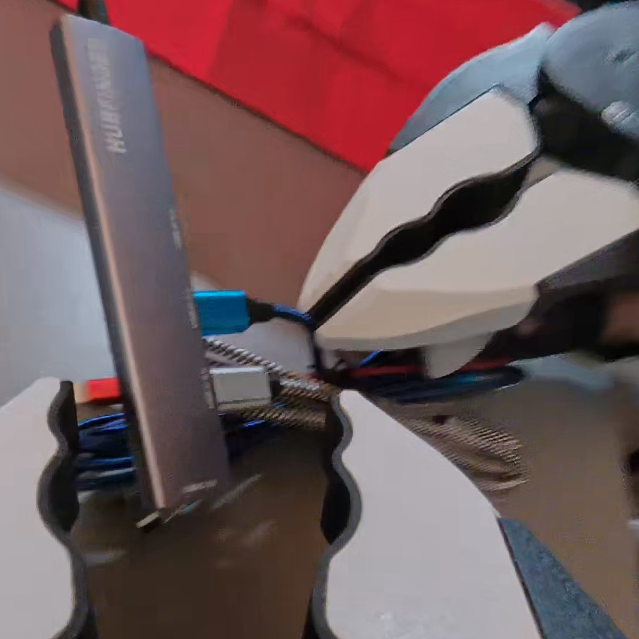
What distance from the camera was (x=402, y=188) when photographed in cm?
19.0

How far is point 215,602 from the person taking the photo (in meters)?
0.161

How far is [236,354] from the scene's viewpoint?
216mm

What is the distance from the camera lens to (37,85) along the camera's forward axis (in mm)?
282

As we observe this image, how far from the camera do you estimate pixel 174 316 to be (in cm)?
13.0

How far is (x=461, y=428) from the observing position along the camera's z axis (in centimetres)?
25.5

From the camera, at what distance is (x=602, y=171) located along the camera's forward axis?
0.205 meters

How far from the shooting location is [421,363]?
0.701ft
